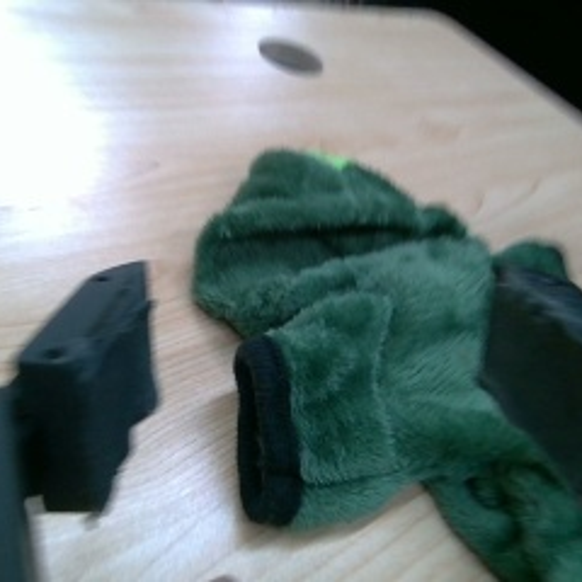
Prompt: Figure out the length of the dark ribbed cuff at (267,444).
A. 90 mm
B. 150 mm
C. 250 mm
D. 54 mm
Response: D. 54 mm

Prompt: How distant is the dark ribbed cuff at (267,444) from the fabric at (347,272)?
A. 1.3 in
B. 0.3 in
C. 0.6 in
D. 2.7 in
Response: D. 2.7 in

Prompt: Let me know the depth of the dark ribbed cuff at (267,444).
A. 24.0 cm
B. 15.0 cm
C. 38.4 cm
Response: B. 15.0 cm

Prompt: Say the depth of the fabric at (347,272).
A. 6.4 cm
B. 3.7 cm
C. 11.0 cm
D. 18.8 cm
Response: D. 18.8 cm

